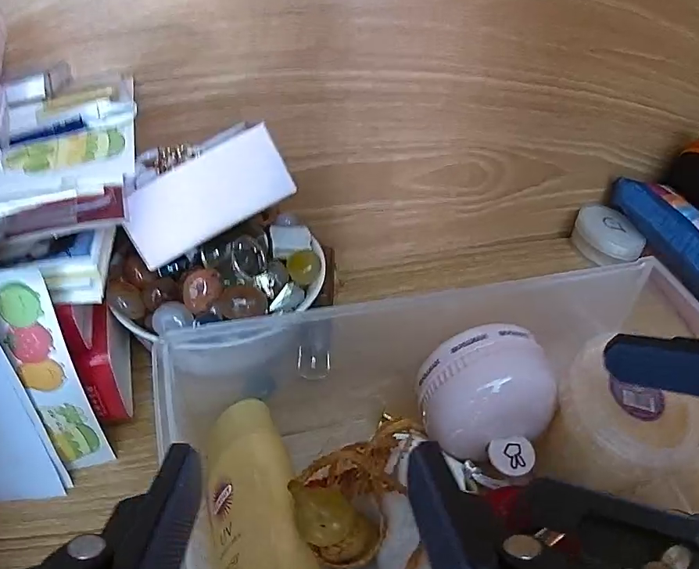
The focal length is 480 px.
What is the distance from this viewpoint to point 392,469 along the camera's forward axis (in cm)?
14.2

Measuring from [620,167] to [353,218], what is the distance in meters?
0.253

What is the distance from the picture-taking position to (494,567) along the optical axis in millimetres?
69

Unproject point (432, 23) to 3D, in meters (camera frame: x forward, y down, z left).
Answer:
(0.247, -0.151, -0.050)

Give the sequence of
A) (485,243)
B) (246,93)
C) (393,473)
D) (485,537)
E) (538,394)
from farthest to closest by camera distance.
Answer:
(485,243), (246,93), (538,394), (393,473), (485,537)

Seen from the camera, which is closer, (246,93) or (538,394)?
(538,394)

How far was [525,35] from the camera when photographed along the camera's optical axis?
26.8 centimetres

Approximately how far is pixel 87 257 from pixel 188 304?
5.4cm

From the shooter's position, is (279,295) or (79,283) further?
(279,295)

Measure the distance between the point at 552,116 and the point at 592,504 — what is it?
293 millimetres

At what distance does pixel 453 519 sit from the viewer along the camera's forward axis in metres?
0.083

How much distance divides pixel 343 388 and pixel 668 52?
38.2 cm

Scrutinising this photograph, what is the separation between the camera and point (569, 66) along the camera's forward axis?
0.293 m

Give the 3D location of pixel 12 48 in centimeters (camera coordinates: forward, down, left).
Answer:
(17.1, -12.1, 15.8)

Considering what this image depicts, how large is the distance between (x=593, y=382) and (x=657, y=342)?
0.045 metres

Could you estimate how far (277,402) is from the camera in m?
0.212

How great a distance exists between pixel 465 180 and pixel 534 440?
19.4cm

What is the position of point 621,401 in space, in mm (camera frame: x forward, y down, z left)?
(165, 43, -109)

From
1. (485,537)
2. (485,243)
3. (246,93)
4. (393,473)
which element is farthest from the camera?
(485,243)

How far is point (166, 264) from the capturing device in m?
0.199

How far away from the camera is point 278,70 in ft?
0.774

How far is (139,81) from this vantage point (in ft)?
0.691

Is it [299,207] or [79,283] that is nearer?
[79,283]
